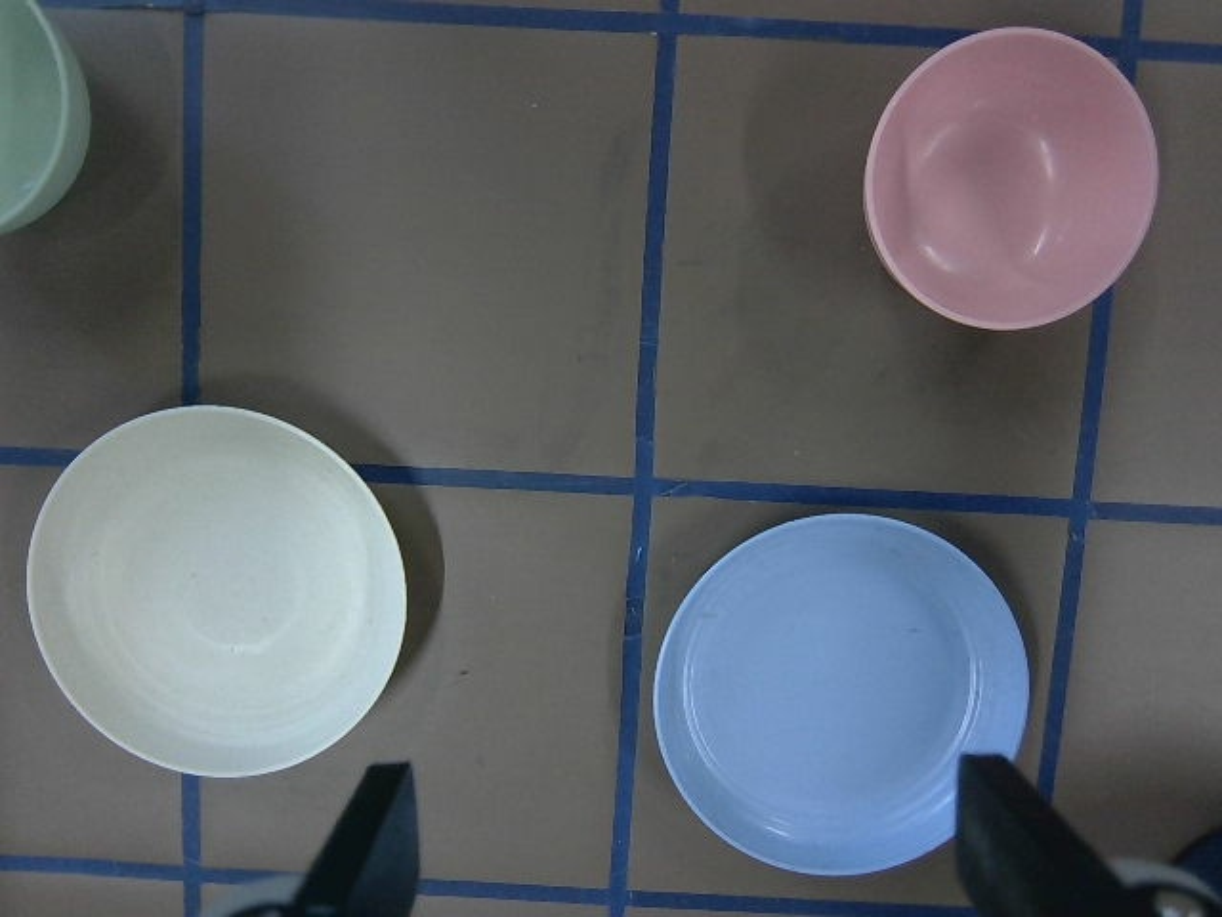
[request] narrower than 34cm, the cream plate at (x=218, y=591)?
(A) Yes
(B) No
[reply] A
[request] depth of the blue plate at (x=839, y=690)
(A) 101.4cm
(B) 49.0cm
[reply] B
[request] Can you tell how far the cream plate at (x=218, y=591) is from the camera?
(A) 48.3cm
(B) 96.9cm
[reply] A
